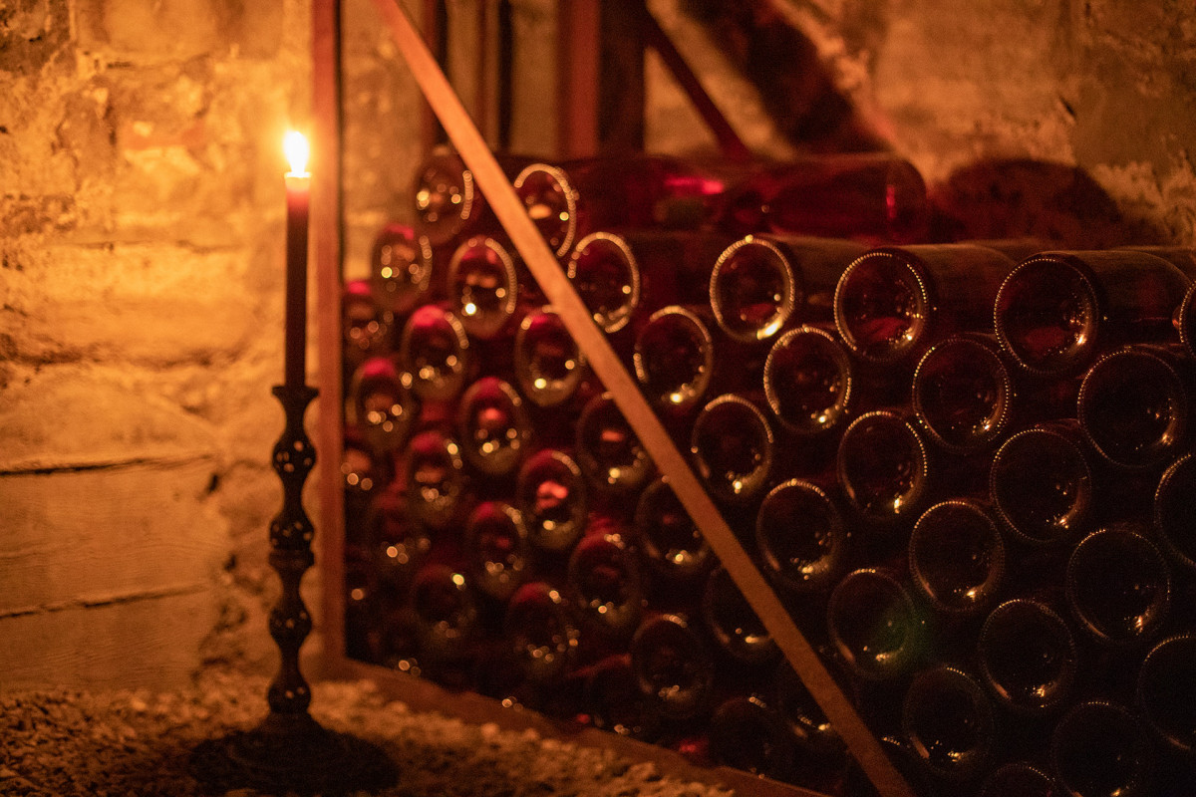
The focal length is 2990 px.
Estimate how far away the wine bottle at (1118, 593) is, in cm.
200.0
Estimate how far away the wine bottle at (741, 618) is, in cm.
220.4
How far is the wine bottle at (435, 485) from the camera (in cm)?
238.7
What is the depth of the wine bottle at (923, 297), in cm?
208.3
